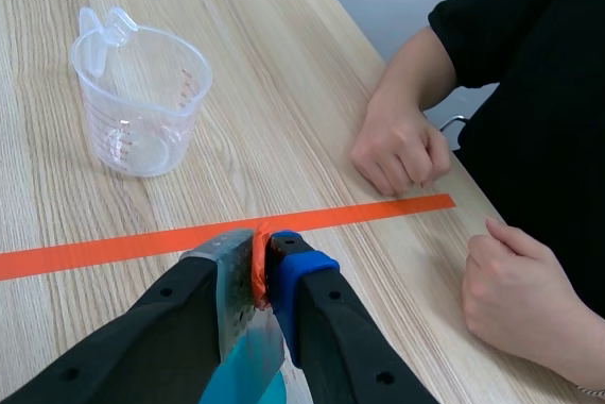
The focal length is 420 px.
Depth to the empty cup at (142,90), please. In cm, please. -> 34.7 cm, roughly.
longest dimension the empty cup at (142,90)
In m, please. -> 0.111 m.
